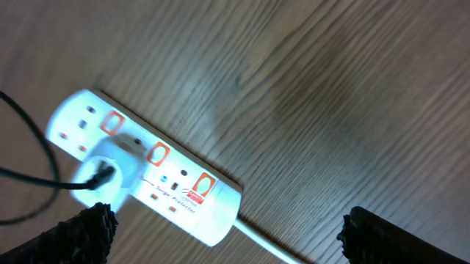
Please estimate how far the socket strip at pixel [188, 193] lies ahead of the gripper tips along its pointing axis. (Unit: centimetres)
11.6 centimetres
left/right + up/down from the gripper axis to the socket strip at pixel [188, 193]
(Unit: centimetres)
Left: 4.5 centimetres, then down: 8.3 centimetres
